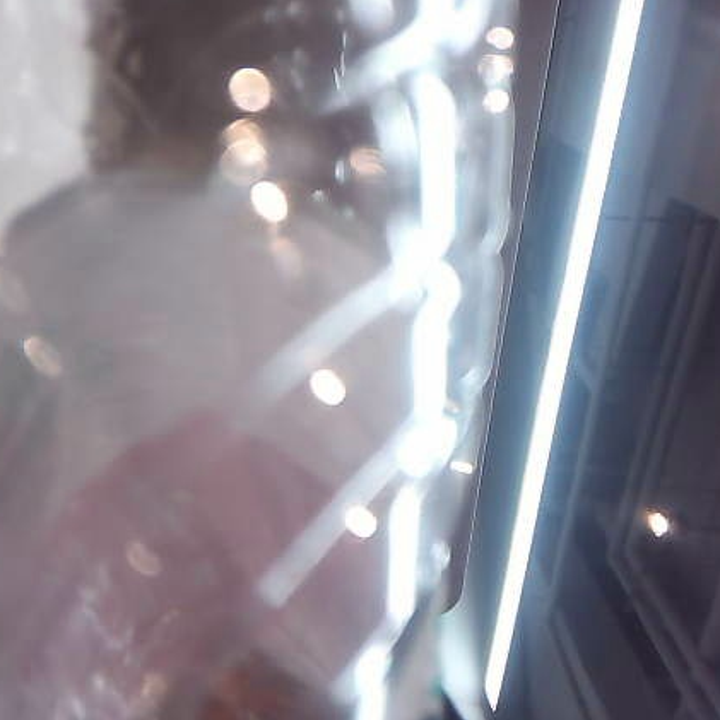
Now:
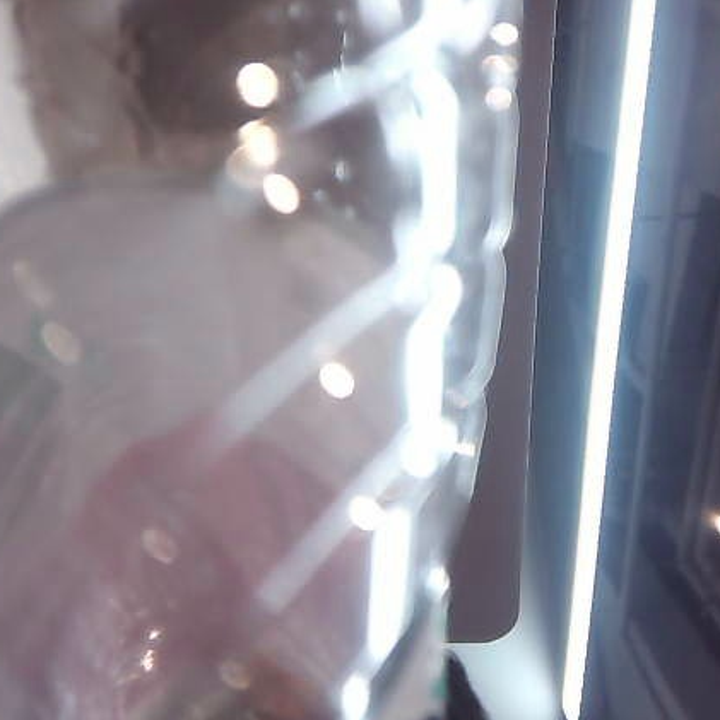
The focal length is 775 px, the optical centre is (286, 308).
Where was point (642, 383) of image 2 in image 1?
[591, 381]
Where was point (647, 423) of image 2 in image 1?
[592, 419]
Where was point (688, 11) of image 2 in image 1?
[674, 16]
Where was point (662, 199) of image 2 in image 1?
[630, 201]
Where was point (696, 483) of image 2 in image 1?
[634, 481]
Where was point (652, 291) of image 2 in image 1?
[610, 291]
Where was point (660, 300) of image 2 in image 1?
[618, 300]
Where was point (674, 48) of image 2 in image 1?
[657, 52]
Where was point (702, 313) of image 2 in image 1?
[656, 317]
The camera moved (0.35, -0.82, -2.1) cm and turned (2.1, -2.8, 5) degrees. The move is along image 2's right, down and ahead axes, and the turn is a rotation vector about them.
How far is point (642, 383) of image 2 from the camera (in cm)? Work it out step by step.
Same point in image 1: (591, 381)
Lens distortion: small
Corrected for the turn = (591, 381) rotated by (-2.1, 2.8, -5) degrees = (643, 382)
Parallax in x = 643 - 642 = 1 px, too small to triangulate
Depth ≈ 348.4 cm
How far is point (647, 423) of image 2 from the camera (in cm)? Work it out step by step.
Same point in image 1: (592, 419)
Lens distortion: small
Corrected for the turn = (592, 419) rotated by (-2.1, 2.8, -5) degrees = (649, 421)
Parallax in x = 649 - 647 = 2 px, too small to triangulate
Depth ≈ 350.6 cm
